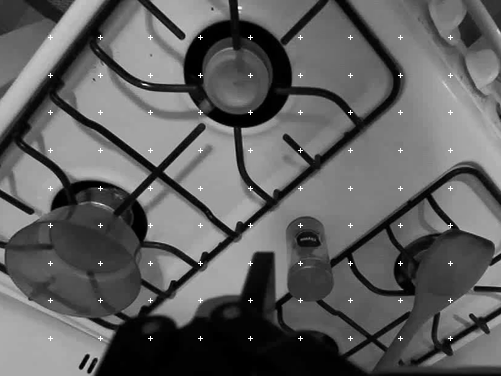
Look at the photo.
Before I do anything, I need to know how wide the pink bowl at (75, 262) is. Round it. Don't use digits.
twelve centimetres
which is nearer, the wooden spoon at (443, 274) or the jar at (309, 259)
the jar
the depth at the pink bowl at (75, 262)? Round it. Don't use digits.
forty-three centimetres
